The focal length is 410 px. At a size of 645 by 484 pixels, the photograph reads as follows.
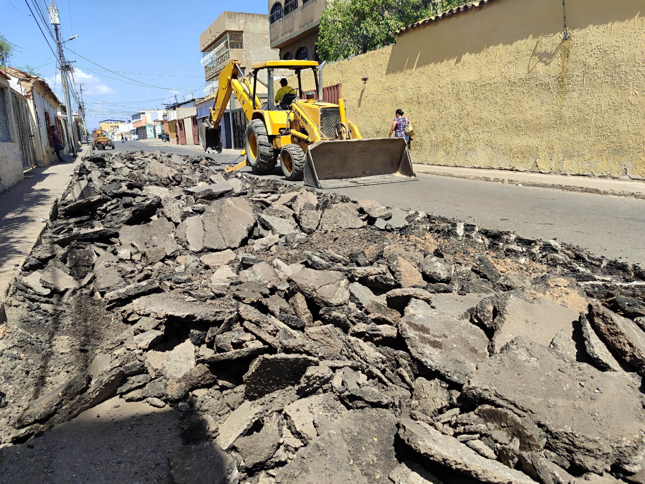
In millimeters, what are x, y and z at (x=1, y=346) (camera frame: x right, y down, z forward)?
(-2406, 781, 3070)

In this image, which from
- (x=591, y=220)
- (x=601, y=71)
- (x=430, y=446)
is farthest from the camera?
(x=601, y=71)

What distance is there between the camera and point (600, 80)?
9.10 metres

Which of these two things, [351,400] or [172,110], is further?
[172,110]

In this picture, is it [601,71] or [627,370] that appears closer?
[627,370]

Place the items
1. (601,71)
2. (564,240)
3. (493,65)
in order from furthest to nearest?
(493,65)
(601,71)
(564,240)

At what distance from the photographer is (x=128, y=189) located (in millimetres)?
7672

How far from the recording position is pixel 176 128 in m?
53.6

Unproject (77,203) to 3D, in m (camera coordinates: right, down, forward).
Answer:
(-3.76, -0.60, 6.30)

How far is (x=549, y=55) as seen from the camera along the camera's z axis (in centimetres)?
1005

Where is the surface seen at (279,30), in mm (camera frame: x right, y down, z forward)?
(-2940, -14577, 28188)

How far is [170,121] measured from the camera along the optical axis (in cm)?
5966

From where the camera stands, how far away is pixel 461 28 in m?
12.2

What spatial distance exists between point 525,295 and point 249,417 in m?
2.18

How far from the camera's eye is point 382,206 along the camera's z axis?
18.5ft

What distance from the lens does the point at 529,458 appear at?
1.91m

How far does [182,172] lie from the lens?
1011cm

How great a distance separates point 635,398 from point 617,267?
79.8 inches

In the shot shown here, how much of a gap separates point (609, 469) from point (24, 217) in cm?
789

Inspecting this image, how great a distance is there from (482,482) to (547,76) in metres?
10.9

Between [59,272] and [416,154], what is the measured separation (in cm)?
1244

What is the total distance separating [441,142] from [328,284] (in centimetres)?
1132
